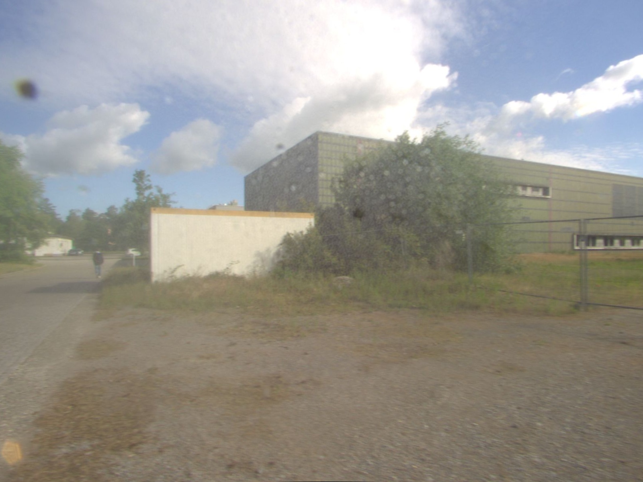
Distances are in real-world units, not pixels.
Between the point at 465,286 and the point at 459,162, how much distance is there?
27.7ft

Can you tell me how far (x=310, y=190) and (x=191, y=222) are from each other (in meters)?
20.0

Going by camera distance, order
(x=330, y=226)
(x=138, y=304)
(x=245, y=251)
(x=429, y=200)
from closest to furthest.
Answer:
(x=138, y=304) < (x=245, y=251) < (x=429, y=200) < (x=330, y=226)

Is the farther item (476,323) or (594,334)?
(476,323)

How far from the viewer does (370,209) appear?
17967mm

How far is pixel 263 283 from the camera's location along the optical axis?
12865 mm

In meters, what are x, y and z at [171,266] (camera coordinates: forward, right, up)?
(13.80, -5.22, -0.85)

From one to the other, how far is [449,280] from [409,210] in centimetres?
479

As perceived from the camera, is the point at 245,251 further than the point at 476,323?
Yes

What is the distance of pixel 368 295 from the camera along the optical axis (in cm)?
1112

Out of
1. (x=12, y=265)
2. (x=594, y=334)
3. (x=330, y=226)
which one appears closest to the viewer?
(x=594, y=334)

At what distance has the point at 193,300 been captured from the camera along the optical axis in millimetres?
10509

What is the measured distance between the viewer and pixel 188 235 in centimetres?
1404

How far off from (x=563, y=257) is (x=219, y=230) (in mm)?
33593

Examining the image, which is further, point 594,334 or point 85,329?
point 85,329

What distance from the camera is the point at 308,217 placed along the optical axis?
16021 mm

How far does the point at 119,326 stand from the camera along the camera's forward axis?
763 cm

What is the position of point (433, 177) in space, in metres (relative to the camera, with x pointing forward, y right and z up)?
(17.48, 4.94, 2.70)

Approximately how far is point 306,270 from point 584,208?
45558 mm

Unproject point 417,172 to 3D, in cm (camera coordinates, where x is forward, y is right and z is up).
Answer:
(1739, 422, 288)

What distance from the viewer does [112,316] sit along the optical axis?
29.1 feet

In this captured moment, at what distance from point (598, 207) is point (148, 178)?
65358mm

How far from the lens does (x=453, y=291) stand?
11.6 metres
